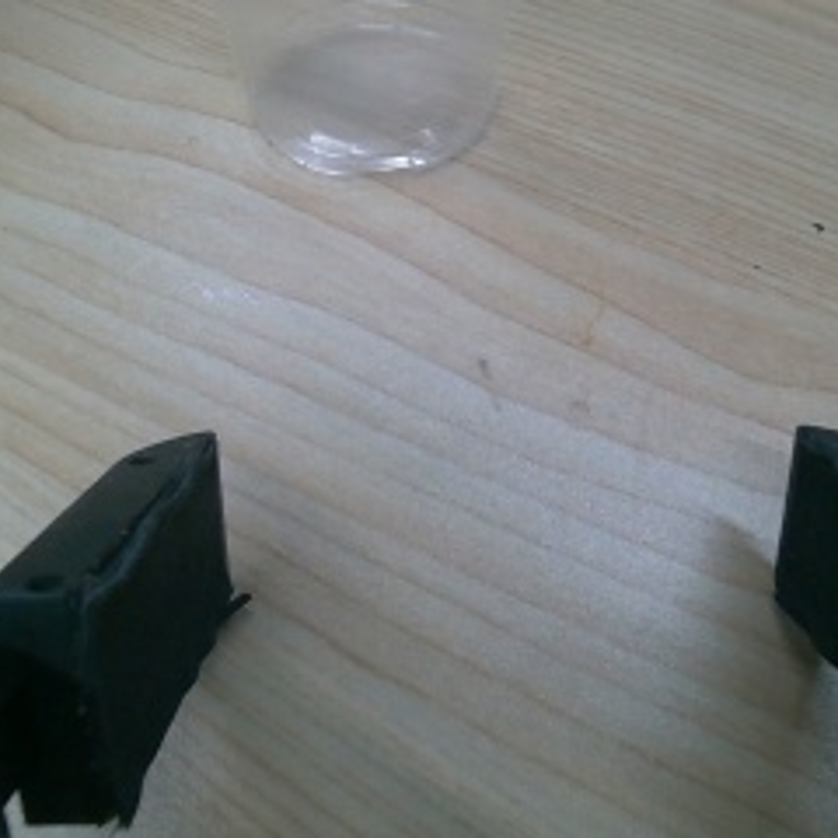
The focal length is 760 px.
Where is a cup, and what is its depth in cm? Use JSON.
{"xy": [364, 71], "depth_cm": 15.7}
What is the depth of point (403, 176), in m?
0.142
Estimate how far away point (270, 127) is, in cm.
14.8
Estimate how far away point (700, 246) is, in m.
0.134
